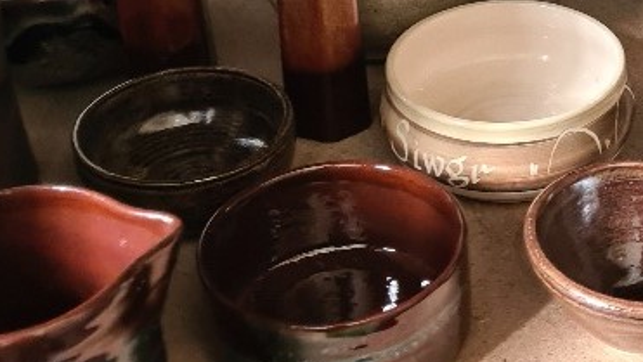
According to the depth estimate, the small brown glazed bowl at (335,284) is 93.1 centimeters from the camera.
